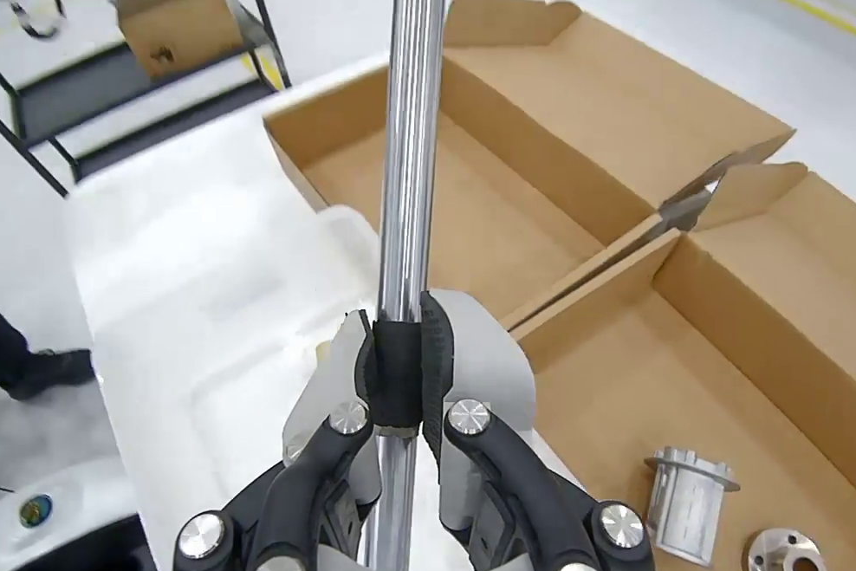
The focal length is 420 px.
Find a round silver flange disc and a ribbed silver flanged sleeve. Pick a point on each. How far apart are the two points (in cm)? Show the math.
Round silver flange disc: at (786, 567), depth: about 24.5 cm
Ribbed silver flanged sleeve: at (690, 502), depth: about 26.1 cm
Offset across the image: about 7.1 cm
Depth offset = 26.1 - 24.5 = 1.6 cm
Distance = sqrt(offset across the image^2 + depth offset^2) = sqrt(7.1^2 + 1.6^2) = 7.3 cm
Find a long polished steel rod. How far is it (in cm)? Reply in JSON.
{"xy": [411, 120], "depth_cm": 12.1}
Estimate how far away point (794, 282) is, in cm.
32.9
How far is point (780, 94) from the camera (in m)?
1.62
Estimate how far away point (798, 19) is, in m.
1.94
